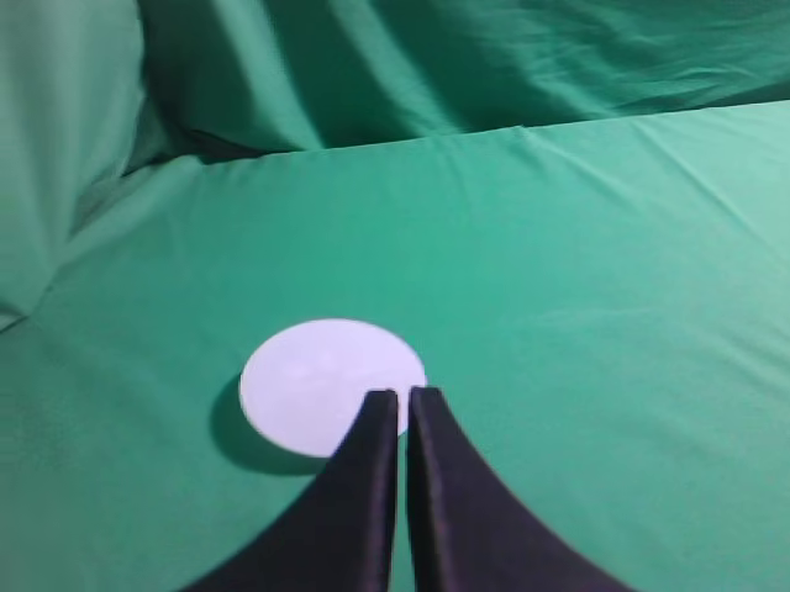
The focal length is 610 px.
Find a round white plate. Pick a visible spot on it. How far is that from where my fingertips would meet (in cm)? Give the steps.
Where the fingertips would meet: pixel (406, 435), depth ≈ 12.0 cm
Round white plate: pixel (305, 382), depth ≈ 38.5 cm
Forward = object depth - fingertip depth = 38.5 - 12.0 = 26.5 cm
Right of the fingertips ≈ -5.9 cm
Down from the fingertips ≈ 3.7 cm
Distance = √(forward² + right² + down²) = √(26.5² + (-5.9)² + 3.7²) = 27.4 cm
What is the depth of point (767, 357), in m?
0.388
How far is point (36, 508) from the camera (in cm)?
33.1
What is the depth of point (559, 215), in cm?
56.0
